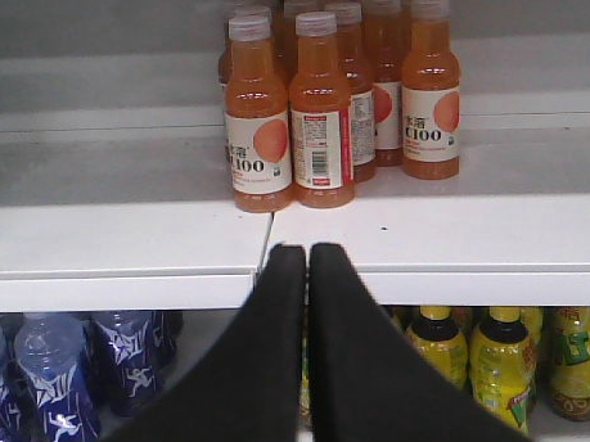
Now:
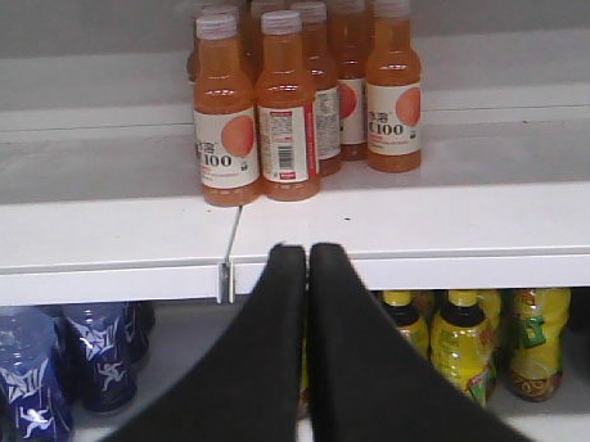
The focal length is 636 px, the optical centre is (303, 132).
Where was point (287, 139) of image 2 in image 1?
[321, 144]
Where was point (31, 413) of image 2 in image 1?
[59, 418]
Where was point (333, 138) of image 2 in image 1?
[368, 143]
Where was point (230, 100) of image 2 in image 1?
[263, 104]
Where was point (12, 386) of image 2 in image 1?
[40, 390]
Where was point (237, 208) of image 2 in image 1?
[269, 215]
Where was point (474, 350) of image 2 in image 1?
[517, 367]
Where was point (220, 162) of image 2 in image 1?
[252, 167]
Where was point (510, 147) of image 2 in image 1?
[554, 154]
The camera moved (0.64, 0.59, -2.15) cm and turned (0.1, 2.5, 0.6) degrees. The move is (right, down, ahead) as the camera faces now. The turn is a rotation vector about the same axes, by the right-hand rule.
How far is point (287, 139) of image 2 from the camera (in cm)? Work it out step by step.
In image 1: (321, 144)
Lens distortion: small
Without the rotation = (321, 144) rotated by (-0.1, -2.5, -0.6) degrees = (293, 145)
Shift in x = 293 - 287 = 6 px, too small to triangulate
Depth ≈ 64.9 cm
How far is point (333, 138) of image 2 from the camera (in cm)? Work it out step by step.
In image 1: (368, 143)
Lens distortion: small
Without the rotation = (368, 143) rotated by (-0.1, -2.5, -0.6) degrees = (340, 144)
Shift in x = 340 - 333 = 7 px, too small to triangulate
Depth ≈ 72.8 cm
